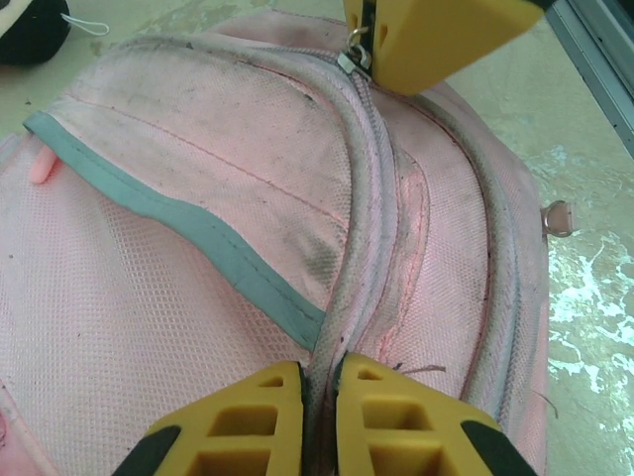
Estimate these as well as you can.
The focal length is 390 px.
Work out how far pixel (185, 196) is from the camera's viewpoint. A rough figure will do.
~13cm
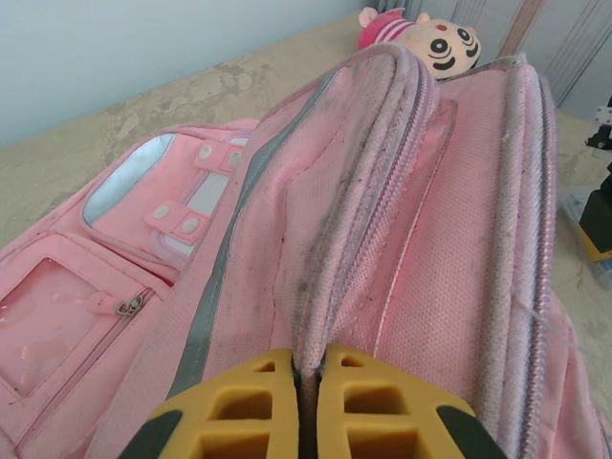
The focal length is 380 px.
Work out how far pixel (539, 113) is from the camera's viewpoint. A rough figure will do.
~10cm
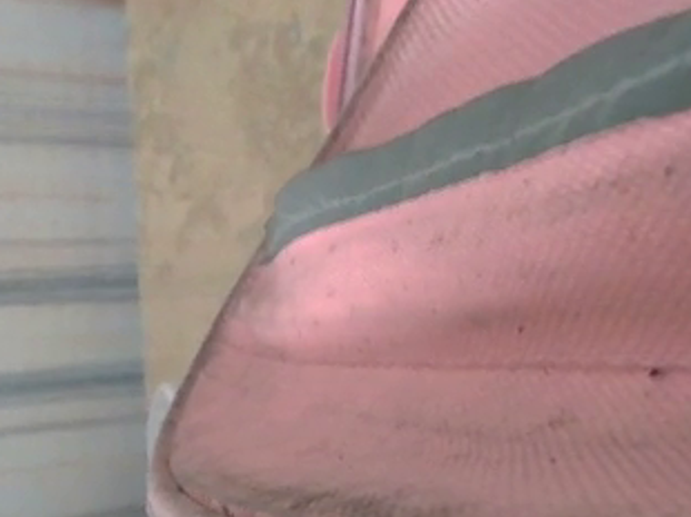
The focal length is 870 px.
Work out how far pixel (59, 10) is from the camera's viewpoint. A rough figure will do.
~65cm
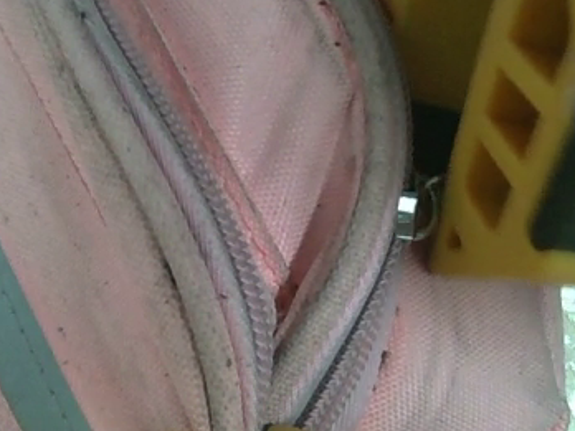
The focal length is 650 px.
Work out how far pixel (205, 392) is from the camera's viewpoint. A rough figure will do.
~9cm
